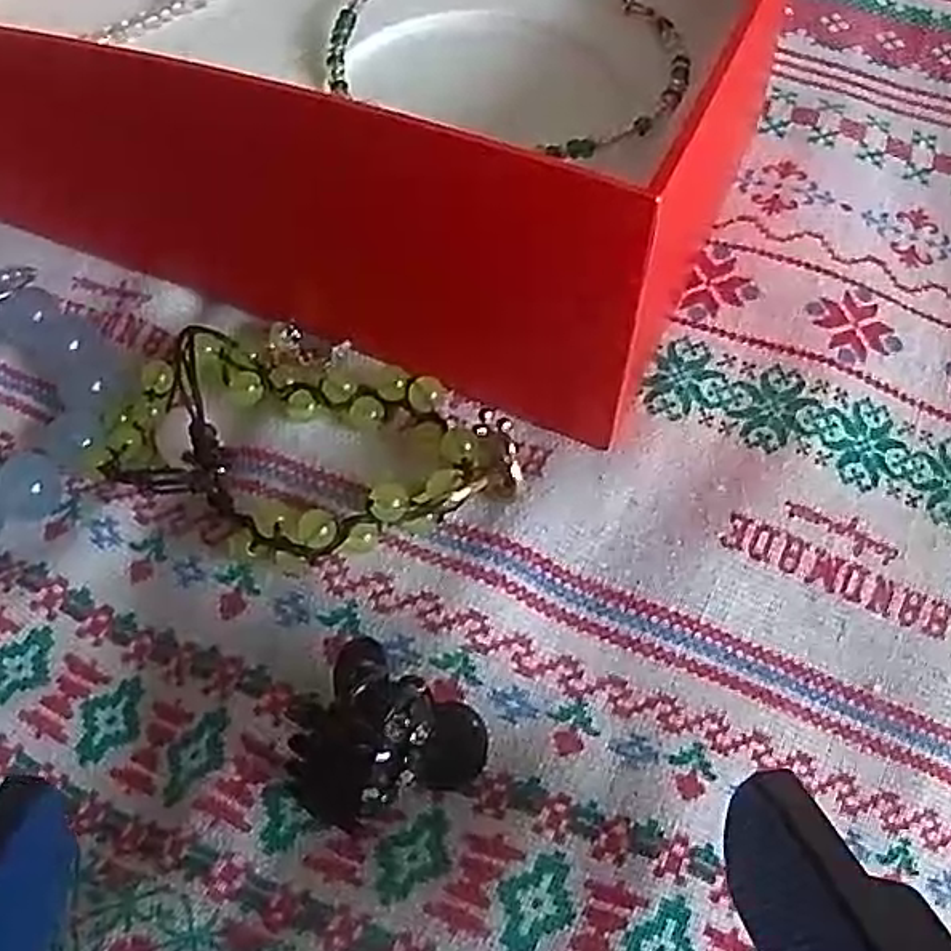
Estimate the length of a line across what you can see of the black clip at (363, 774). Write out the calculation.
True size: about 2.4 cm
Edge pixels: (327, 826), (427, 684)
Size in the image = sqrt((427 - 327)^2 + (826 - 684)^2) = 174 px
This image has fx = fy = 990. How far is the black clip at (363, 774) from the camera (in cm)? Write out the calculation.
Depth = focal length * true size / size in the image = 990 * 2.4 / 174 = 13.7 cm
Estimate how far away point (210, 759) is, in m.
0.141
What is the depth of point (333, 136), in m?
0.127
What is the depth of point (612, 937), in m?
0.122
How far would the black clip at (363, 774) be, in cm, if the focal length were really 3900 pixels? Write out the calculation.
Depth = focal length * true size / size in the image = 3900 * 2.4 / 174 = 53.8 cm
